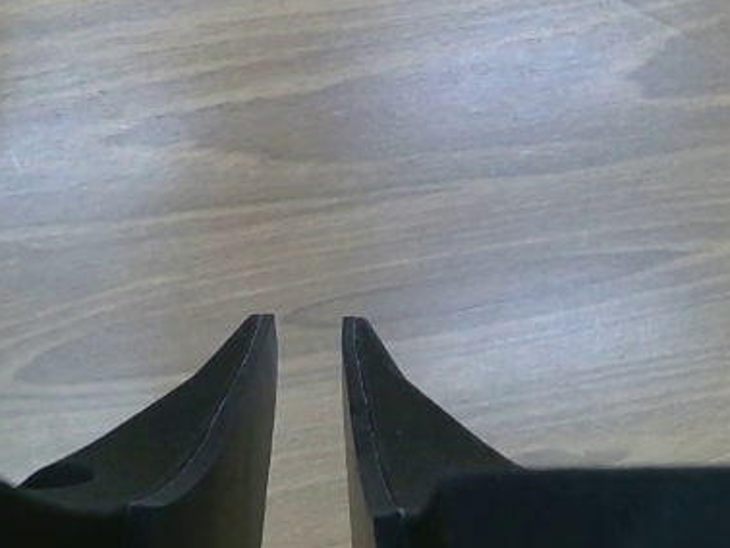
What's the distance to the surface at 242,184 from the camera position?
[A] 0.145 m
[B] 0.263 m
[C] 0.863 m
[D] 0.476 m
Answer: B
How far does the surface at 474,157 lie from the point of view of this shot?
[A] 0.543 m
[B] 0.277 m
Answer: B
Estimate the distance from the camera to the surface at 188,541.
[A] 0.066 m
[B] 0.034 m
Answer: A
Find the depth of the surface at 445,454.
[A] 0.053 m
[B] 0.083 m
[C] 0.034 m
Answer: B
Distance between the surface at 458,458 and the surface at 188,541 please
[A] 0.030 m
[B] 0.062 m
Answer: A
